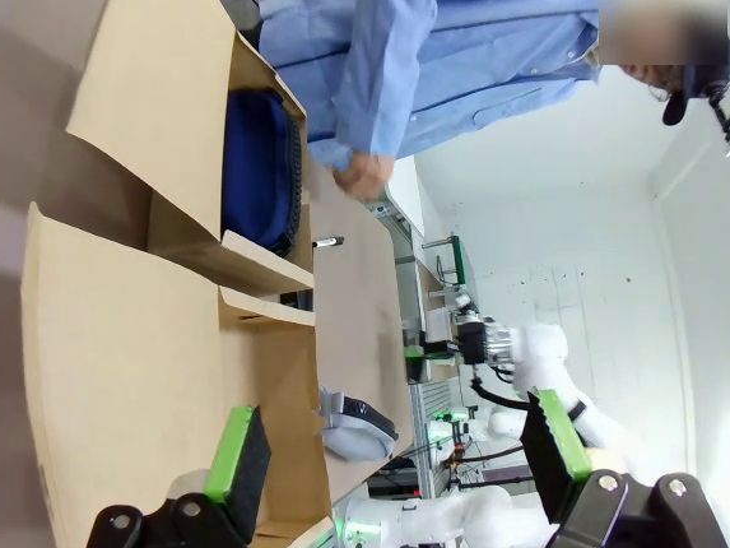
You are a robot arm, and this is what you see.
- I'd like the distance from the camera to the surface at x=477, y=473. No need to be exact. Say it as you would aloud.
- Two hundred forty-four centimetres.
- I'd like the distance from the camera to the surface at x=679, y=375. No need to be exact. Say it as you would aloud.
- Two hundred ninety centimetres.
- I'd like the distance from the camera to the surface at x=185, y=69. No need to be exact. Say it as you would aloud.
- Thirty-two centimetres.
